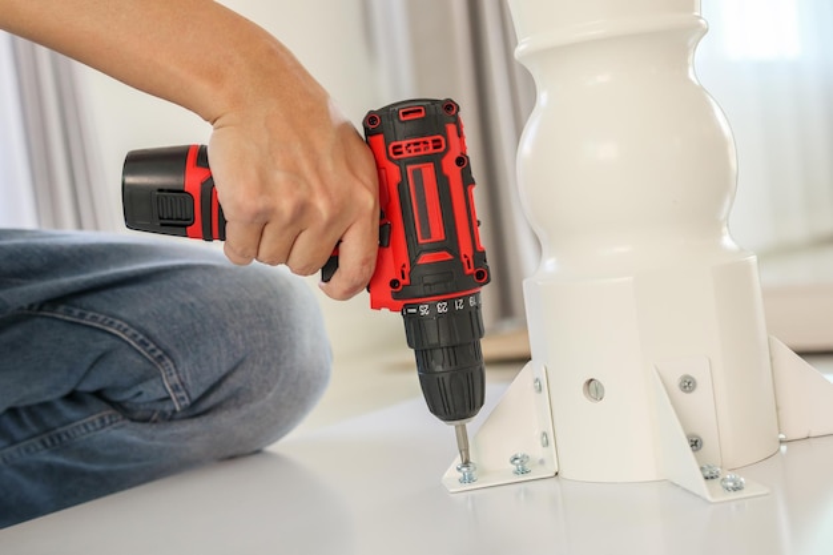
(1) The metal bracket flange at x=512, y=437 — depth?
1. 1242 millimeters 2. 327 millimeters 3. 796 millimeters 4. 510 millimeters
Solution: 3
